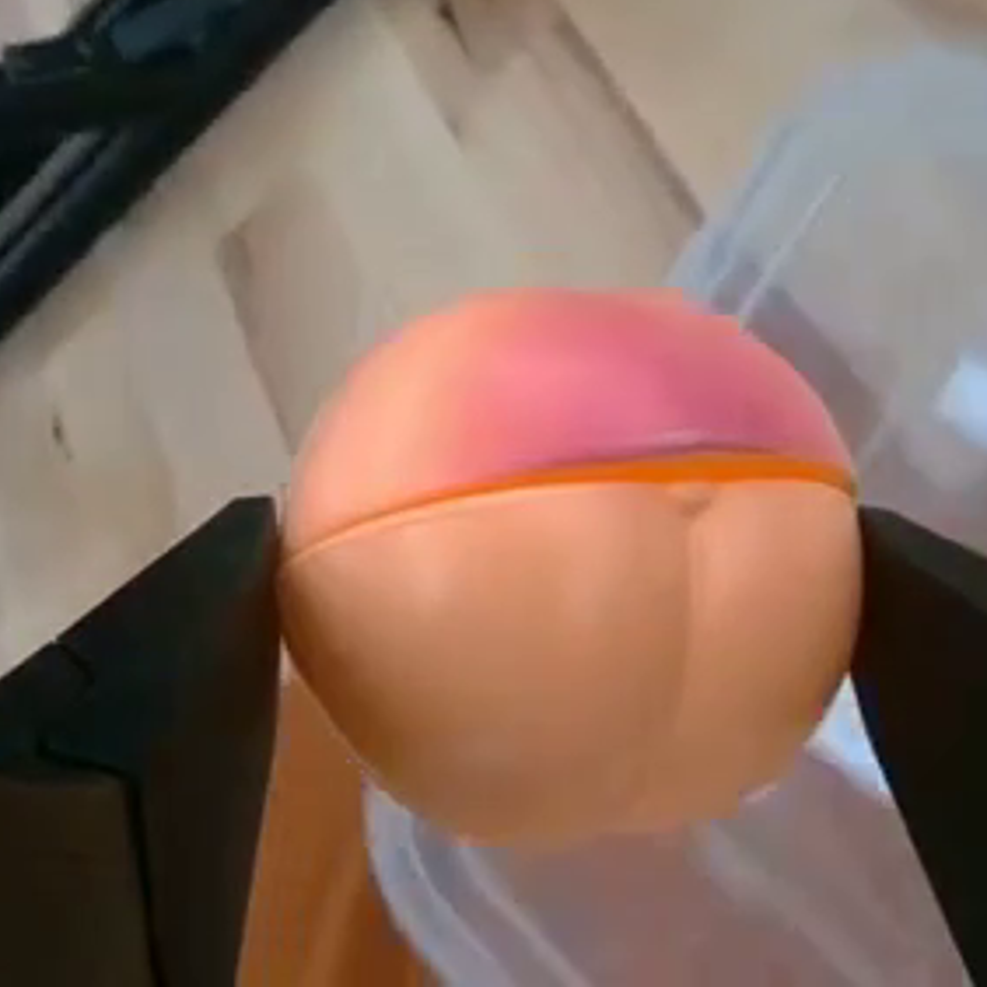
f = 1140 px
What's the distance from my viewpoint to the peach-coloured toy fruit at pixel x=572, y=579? Looks like 84 millimeters.
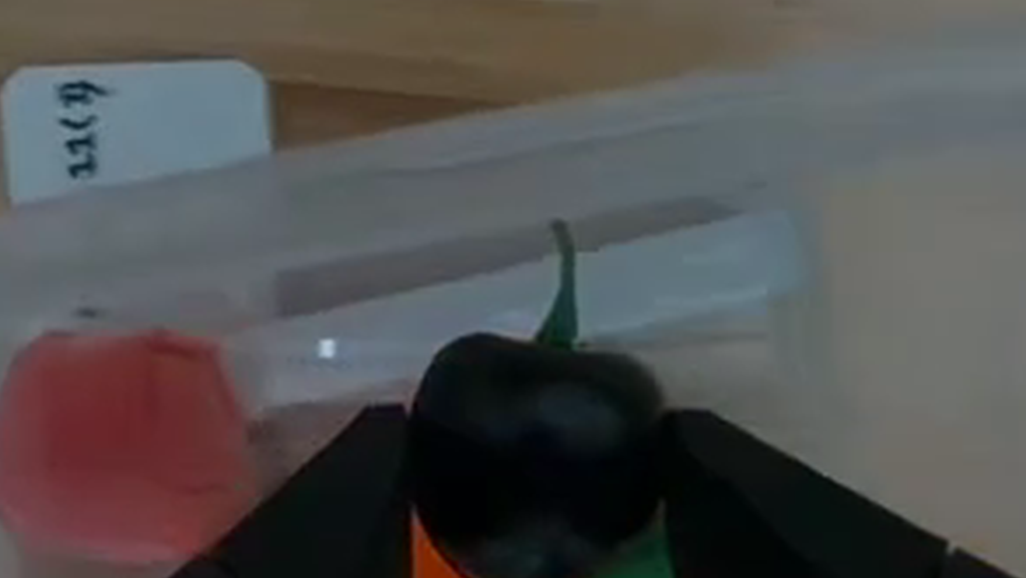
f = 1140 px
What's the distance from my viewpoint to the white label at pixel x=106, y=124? Looks like 149 millimeters.
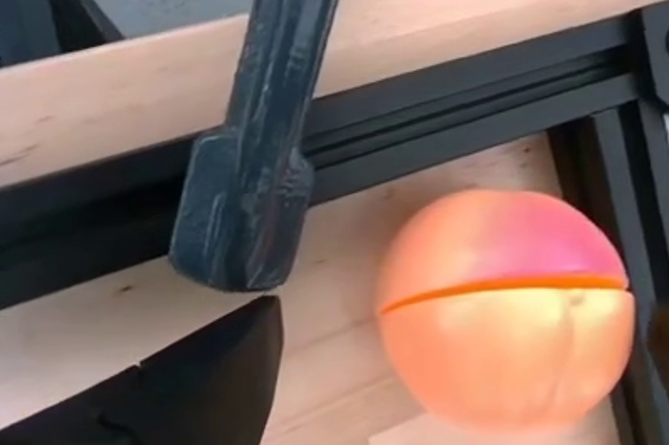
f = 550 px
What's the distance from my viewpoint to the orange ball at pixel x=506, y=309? Looks like 97 millimeters.
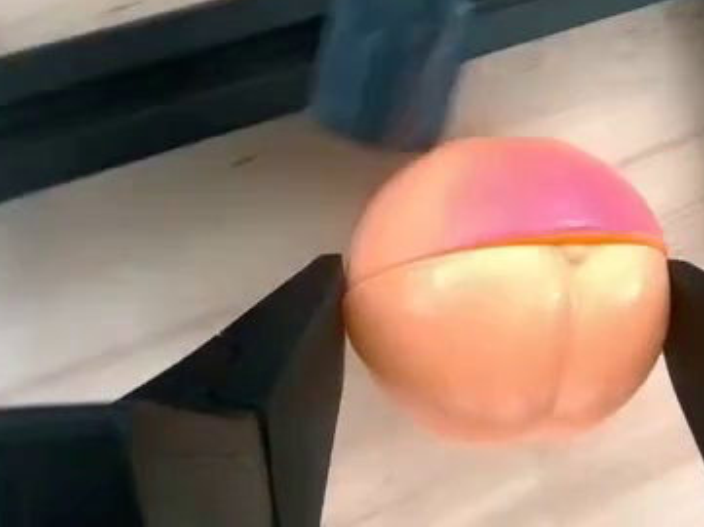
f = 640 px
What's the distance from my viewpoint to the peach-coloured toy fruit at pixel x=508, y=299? Looks like 85 millimeters.
